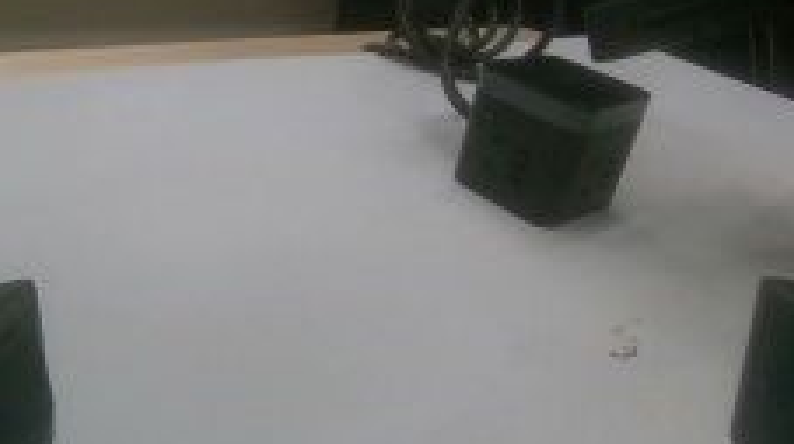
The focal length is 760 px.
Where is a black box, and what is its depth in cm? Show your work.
Pixel: (547, 138)
Opposite edges: (471, 111), (621, 169)
Apparent span = sqrt((621 - 471)^2 + (169 - 111)^2) = 161 px
Real span ≈ 7.4 cm
Depth = focal length * real span / apparent span = 760 * 7.4 / 161 = 34.9 cm
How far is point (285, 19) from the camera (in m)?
1.721
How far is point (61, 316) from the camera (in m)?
0.233
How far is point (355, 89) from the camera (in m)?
0.450
